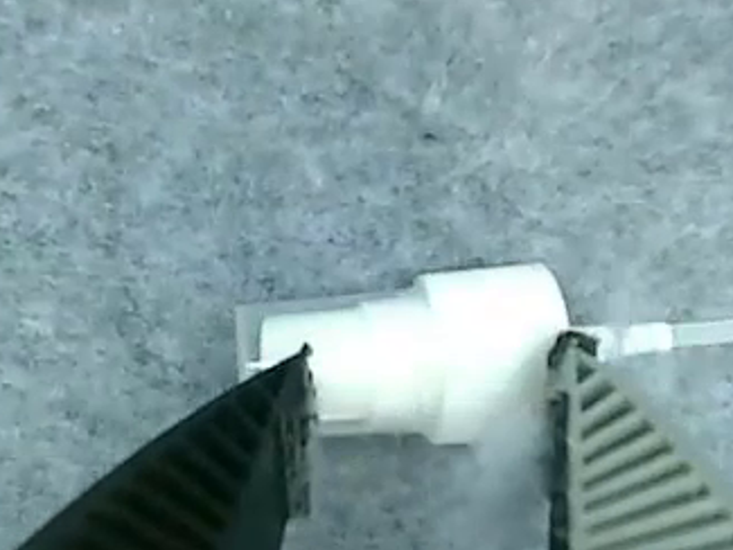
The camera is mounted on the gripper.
The real-world distance between the spot at pixel (517,19) and the spot at pixel (682,264) is approximately 36 millimeters.
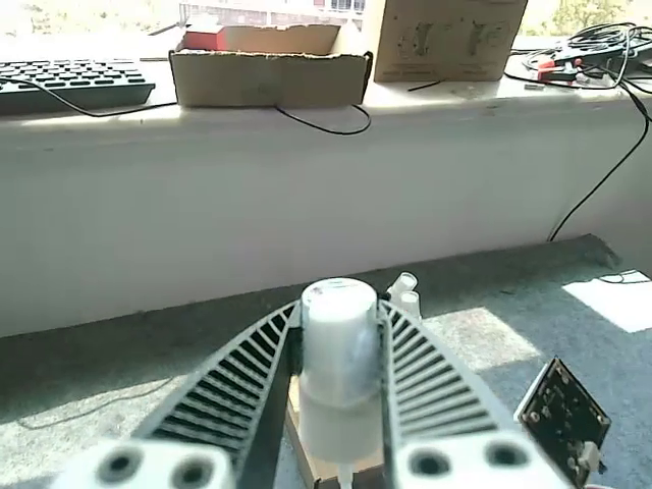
The real-world distance between the spot at pixel (621,198) and the spot at pixel (440,349) is approximately 797 millimeters.
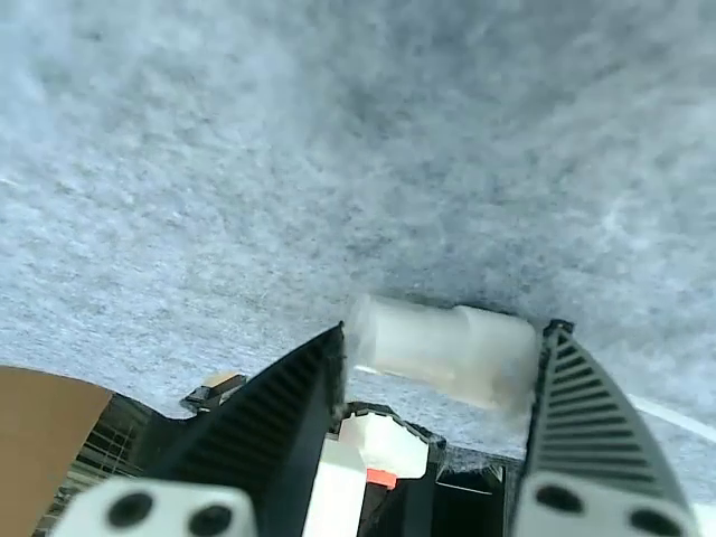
The real-world distance between the spot at pixel (602,264) and the spot at pixel (119,260) is approximately 121 millimeters.
